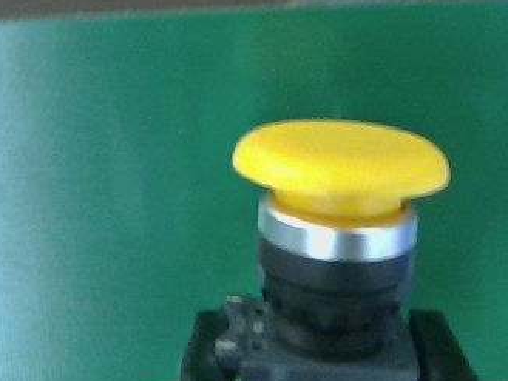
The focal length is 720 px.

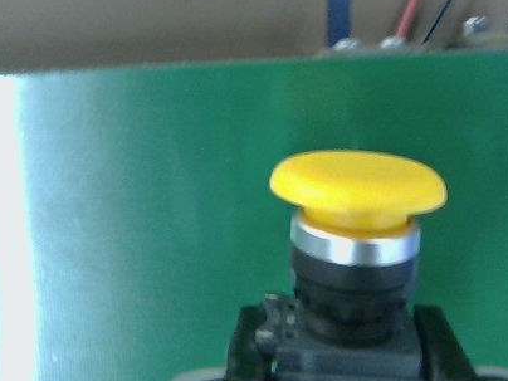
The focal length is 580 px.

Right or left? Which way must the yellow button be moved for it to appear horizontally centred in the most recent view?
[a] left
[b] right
[a]
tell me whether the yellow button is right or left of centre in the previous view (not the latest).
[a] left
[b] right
[b]
